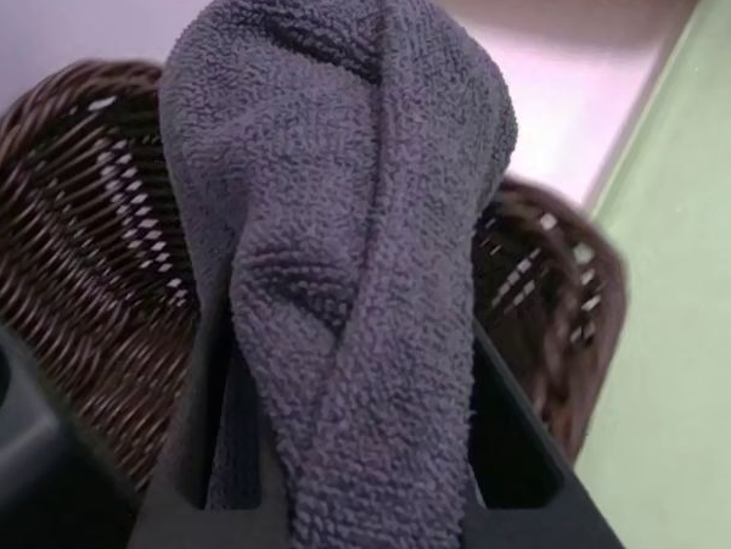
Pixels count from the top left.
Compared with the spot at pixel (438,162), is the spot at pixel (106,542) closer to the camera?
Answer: No.
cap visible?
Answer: No.
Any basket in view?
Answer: Yes.
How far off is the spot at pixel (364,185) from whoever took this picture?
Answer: 10.3 centimetres.
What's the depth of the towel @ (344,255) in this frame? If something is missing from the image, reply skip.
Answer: 9.6 centimetres.
